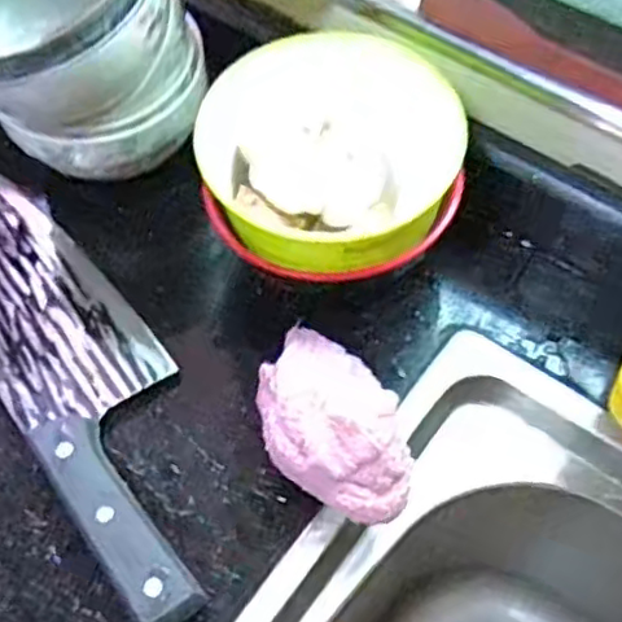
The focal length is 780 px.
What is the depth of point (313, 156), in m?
0.35
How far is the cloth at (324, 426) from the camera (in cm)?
36.2
